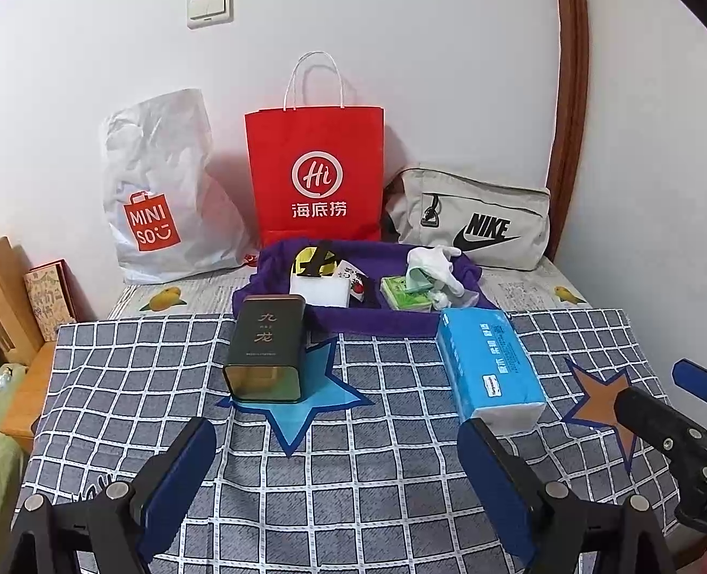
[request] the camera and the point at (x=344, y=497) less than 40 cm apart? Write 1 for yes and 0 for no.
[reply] 1
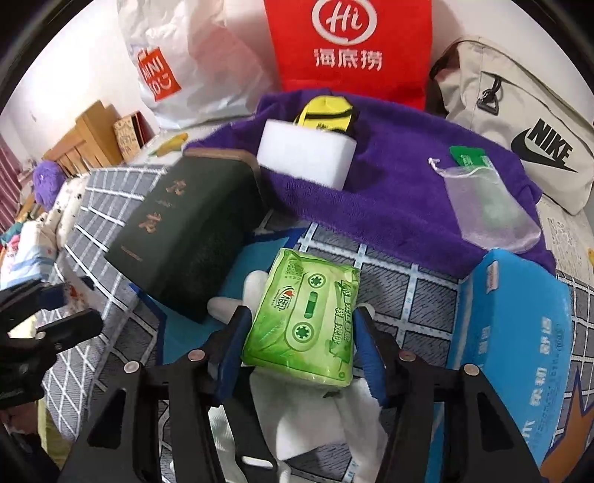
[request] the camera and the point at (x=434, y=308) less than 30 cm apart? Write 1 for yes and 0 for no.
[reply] 1
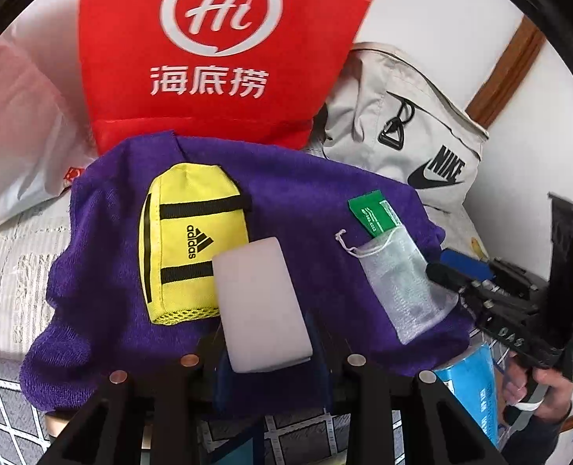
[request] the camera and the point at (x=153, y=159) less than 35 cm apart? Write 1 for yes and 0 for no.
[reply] 1
